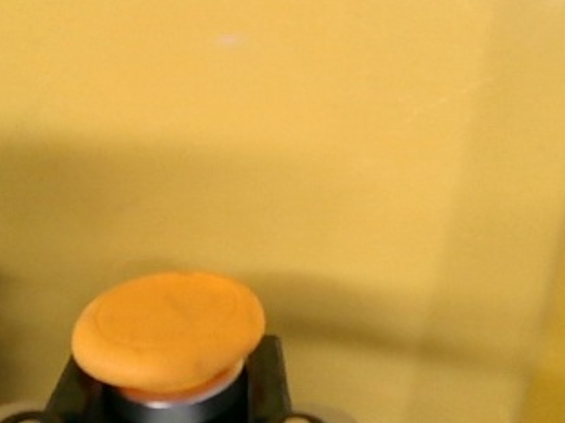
(1) Check whether the width of the yellow-orange cap is under 2.6 centimetres.
A: No
B: Yes
Solution: A
(2) how far away is the yellow-orange cap from the camera in this shot
A: 30 centimetres
B: 14 centimetres
Solution: B
(3) what is distance of the yellow tray to the camera
A: 9 centimetres
B: 18 centimetres
Solution: B
(4) What is the true 3D distance from the yellow-orange cap at (163, 332) to the yellow tray at (381, 22)?
A: 6 centimetres
B: 13 centimetres
C: 9 centimetres
Solution: C
